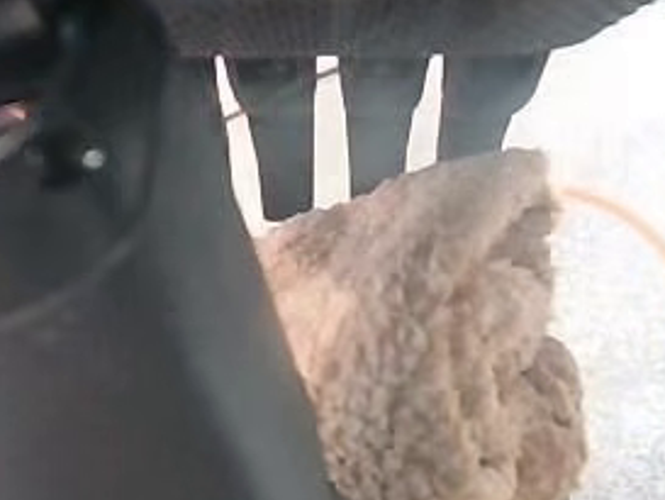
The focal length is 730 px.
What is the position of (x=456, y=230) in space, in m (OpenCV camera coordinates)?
(0.016, -0.002, 0.095)

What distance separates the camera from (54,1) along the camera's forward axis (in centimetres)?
4.7

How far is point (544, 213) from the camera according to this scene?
0.320 feet

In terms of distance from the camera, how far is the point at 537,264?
0.321ft

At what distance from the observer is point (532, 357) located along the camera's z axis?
0.100 metres

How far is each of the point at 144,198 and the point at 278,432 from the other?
0.025 metres

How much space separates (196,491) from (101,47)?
0.034 meters

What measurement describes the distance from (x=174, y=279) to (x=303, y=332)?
48 mm

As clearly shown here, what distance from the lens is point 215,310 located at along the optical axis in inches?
2.12

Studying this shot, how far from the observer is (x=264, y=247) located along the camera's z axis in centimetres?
10.9

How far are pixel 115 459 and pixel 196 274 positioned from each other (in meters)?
0.015

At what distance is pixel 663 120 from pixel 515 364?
11.5 cm

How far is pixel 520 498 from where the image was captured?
0.104 metres

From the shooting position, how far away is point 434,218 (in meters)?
0.097

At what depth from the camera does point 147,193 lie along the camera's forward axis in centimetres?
4.8

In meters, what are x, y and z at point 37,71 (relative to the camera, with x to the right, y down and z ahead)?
(-0.019, -0.011, 0.046)

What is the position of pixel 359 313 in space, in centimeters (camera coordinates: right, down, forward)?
(0.4, 0.8, 9.6)
